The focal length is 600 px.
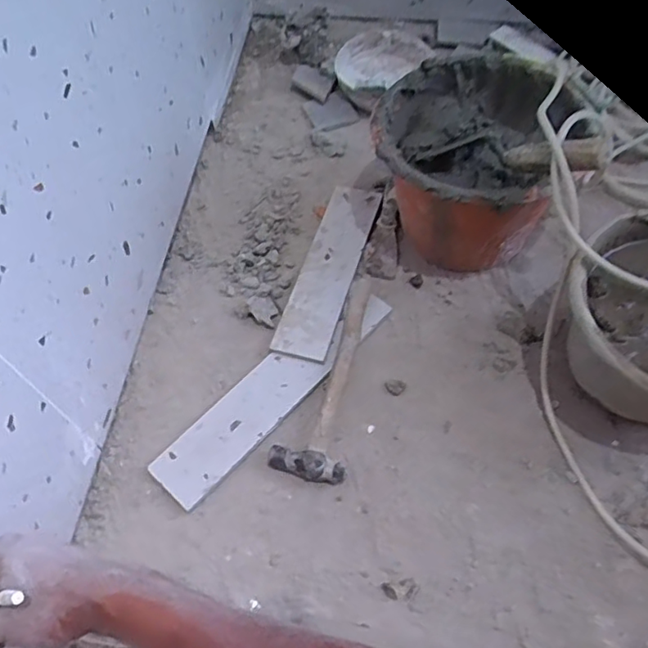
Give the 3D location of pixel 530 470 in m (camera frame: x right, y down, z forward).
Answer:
(0.248, 0.176, 0.718)

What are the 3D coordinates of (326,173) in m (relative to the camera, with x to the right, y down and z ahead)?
(0.005, -0.253, 1.011)

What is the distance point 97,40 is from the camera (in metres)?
0.638

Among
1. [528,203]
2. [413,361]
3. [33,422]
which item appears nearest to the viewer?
[33,422]

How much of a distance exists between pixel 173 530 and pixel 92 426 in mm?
155

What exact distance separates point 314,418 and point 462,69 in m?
0.531

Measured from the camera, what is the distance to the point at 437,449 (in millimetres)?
735

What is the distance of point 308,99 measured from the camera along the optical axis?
110.2 cm

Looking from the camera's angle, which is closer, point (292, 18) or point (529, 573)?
point (529, 573)

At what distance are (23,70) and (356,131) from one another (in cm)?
63.7

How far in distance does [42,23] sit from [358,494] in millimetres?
587

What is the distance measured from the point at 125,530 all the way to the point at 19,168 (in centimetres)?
42.1

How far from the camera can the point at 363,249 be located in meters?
0.895

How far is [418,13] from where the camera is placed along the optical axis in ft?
4.001

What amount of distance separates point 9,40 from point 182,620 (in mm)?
471

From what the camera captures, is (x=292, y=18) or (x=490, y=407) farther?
(x=292, y=18)

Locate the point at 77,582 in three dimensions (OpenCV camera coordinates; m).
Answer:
(-0.165, 0.173, 0.400)

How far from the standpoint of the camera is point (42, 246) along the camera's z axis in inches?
22.52

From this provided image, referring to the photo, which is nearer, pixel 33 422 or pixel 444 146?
pixel 33 422

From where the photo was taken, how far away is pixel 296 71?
1.141 m

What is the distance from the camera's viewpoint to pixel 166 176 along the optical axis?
0.875 metres

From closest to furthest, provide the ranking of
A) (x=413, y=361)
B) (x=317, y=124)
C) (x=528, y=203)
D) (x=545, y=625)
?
(x=545, y=625)
(x=528, y=203)
(x=413, y=361)
(x=317, y=124)

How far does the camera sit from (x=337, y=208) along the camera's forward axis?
37.24 inches
